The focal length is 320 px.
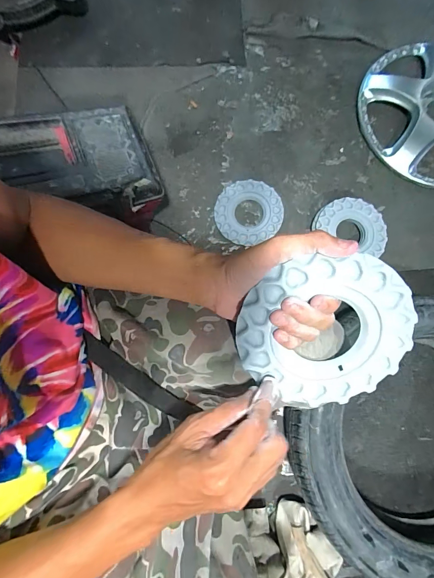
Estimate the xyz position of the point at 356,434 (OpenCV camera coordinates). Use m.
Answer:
(0.314, 0.321, 0.700)

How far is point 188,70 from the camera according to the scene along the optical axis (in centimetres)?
87.7

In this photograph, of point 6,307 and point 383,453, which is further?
point 383,453

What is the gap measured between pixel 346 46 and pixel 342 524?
114.3 centimetres

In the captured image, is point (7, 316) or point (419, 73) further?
point (419, 73)

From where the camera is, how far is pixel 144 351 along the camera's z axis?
38.3cm

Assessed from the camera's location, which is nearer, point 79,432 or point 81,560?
point 81,560

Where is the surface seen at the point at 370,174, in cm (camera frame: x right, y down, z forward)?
(41.0, -30.4, 80.3)

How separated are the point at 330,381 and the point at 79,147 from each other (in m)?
0.566

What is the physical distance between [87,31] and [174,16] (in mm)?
243

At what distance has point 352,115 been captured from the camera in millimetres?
815

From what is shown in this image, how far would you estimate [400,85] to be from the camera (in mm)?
802

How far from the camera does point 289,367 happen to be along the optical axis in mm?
317

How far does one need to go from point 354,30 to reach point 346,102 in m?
0.239

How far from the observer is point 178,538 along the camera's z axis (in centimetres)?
35.6

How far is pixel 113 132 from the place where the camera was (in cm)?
61.1

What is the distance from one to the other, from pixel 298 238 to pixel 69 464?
1.175ft

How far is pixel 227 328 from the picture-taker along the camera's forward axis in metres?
0.344

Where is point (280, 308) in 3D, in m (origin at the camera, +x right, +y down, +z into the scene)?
(0.060, 0.017, 0.288)

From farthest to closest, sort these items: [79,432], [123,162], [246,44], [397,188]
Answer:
[246,44]
[397,188]
[123,162]
[79,432]

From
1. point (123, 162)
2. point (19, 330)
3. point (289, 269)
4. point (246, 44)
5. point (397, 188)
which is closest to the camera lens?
point (289, 269)

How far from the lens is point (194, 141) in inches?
32.95

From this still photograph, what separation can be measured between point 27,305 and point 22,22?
38.87 inches
